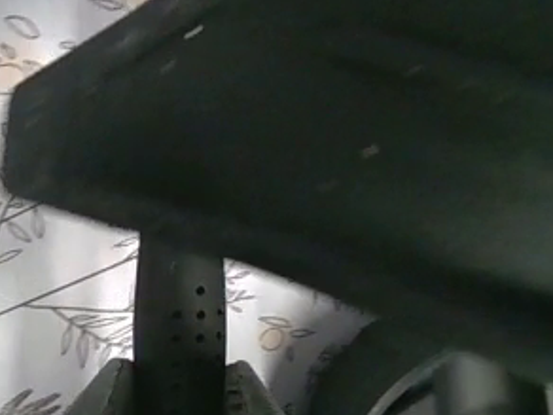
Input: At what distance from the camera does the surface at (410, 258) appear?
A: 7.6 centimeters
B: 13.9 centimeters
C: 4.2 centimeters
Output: A: 7.6 centimeters
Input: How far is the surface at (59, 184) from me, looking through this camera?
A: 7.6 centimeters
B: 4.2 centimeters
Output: A: 7.6 centimeters
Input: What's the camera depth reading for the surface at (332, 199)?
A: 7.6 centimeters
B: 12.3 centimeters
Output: A: 7.6 centimeters
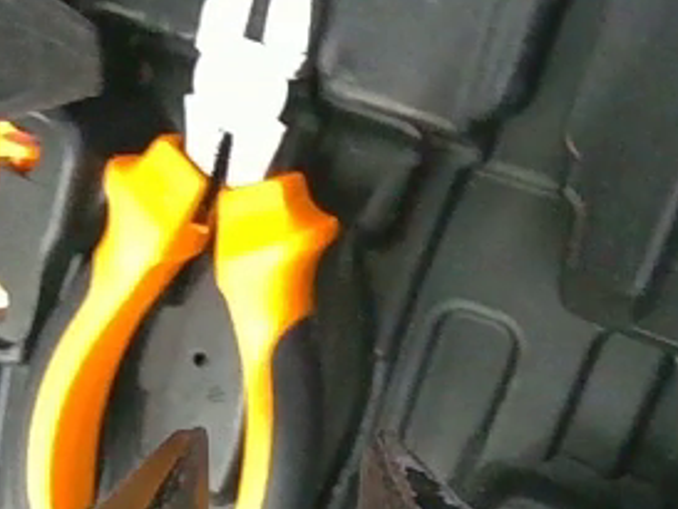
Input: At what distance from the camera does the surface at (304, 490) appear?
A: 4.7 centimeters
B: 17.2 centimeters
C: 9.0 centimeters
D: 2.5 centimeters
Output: B: 17.2 centimeters
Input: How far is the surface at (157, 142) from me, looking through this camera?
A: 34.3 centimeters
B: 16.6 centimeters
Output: B: 16.6 centimeters
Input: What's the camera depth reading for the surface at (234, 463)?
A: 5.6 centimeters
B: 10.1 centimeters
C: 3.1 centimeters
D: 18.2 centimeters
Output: D: 18.2 centimeters
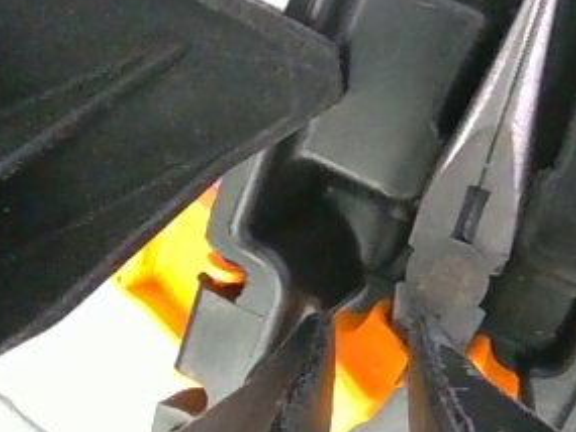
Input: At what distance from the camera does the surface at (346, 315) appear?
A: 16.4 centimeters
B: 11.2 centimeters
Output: A: 16.4 centimeters
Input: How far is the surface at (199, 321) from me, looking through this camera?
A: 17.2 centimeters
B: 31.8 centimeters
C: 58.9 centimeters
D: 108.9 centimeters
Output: A: 17.2 centimeters
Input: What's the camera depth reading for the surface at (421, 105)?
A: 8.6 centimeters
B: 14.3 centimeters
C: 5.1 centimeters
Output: B: 14.3 centimeters
